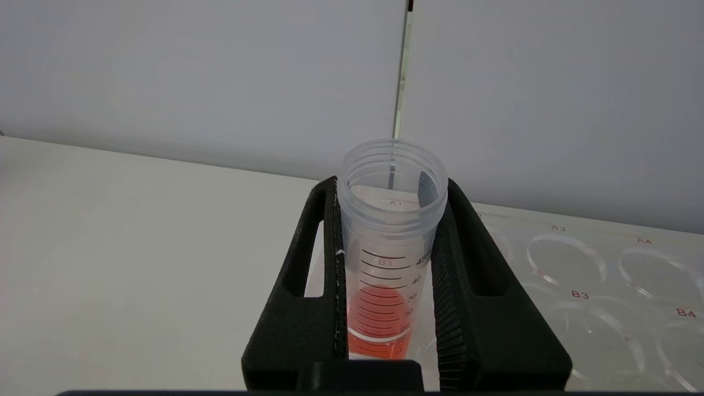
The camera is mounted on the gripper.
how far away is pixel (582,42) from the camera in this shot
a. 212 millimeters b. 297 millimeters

a.

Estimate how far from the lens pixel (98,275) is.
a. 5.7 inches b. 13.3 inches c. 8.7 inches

c.

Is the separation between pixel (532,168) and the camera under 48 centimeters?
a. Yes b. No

a.

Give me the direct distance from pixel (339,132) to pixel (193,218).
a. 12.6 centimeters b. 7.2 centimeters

a.

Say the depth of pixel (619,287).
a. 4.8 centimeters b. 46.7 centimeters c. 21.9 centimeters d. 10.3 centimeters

c.

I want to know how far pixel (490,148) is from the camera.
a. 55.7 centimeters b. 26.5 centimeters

b.

